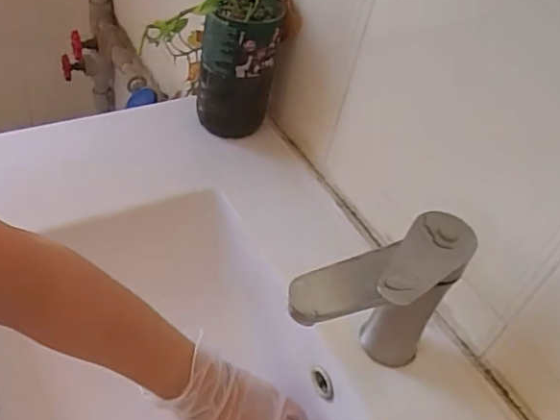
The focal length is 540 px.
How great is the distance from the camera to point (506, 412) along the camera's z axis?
1.605 ft

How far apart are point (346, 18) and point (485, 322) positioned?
324mm

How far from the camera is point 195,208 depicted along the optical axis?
579 mm

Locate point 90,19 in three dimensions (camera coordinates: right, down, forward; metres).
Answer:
(-0.438, -0.441, 1.176)

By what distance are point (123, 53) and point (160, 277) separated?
2.283 feet

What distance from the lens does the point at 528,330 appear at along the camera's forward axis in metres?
0.47

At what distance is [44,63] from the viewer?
1.29 m

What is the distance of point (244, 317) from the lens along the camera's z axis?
1.881 ft

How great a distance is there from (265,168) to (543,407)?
35.6cm

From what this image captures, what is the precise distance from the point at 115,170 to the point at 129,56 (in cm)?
50.6

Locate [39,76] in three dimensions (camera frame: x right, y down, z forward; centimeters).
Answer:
(-62.2, -34.6, 130.9)

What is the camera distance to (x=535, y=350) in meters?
0.47

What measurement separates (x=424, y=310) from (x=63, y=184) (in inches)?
17.62

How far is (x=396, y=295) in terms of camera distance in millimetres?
372

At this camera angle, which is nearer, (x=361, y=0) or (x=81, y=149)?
(x=361, y=0)

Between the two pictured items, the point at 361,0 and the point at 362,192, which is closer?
the point at 361,0

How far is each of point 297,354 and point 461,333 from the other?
5.90 inches

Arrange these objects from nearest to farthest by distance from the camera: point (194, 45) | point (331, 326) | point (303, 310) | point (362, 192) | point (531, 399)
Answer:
point (303, 310) → point (531, 399) → point (331, 326) → point (362, 192) → point (194, 45)

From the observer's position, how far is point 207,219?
581 millimetres

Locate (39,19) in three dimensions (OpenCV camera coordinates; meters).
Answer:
(-0.573, -0.455, 1.196)

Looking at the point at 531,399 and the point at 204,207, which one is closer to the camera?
the point at 531,399

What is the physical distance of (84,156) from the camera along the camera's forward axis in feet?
2.19

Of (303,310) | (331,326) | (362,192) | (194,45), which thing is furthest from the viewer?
(194,45)
